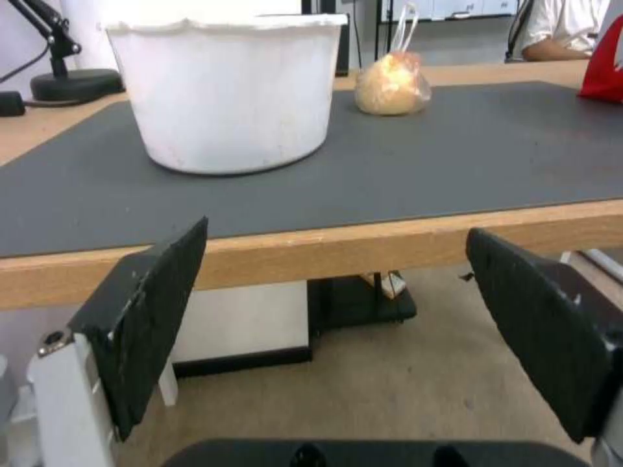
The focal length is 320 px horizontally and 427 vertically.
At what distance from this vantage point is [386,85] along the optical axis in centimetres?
41.6

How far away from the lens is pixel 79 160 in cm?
33.7

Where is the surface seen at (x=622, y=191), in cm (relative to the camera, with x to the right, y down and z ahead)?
(26.5, -2.8, 26.5)

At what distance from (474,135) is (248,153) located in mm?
267

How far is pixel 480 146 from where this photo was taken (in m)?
0.348

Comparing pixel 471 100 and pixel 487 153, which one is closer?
pixel 487 153

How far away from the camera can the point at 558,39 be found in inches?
67.95

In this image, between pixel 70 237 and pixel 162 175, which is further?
pixel 162 175

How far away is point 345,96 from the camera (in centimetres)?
53.4

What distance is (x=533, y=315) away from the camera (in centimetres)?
8.9

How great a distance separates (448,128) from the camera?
0.396 m

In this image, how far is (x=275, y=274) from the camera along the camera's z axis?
24.1cm

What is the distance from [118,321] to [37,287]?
0.215 metres

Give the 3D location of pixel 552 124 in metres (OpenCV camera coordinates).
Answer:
(0.308, -0.106, 0.397)

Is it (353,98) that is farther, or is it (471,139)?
(353,98)

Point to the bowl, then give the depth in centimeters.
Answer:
[226, 91], 25.6 centimeters

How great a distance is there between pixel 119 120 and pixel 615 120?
0.680 metres

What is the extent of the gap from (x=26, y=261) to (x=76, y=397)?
0.720 ft
